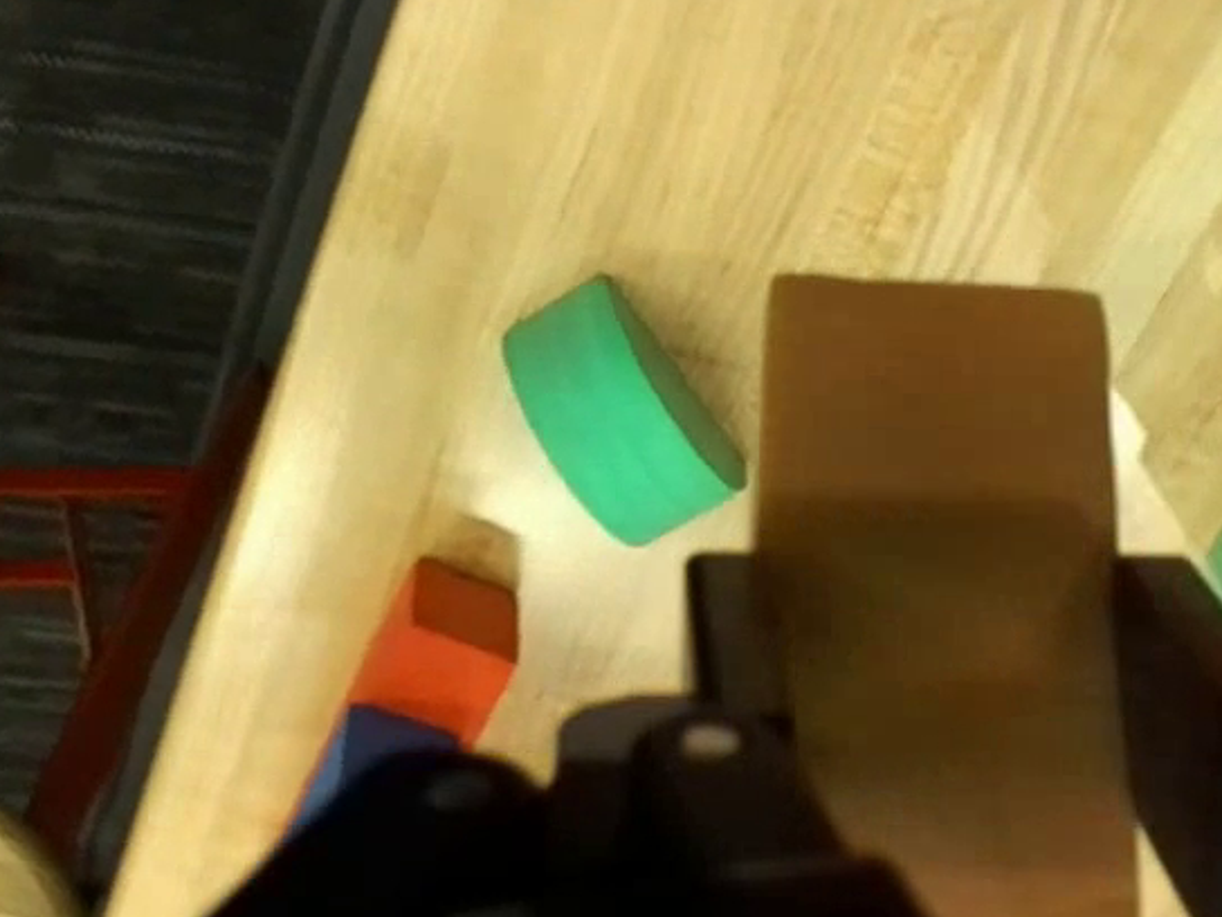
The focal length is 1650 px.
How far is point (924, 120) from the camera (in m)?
0.46
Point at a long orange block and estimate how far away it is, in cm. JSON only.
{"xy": [937, 416], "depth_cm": 17.9}
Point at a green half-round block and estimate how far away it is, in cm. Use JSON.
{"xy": [618, 416], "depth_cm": 45.7}
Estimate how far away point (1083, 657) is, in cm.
16.6
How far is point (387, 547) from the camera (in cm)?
52.0
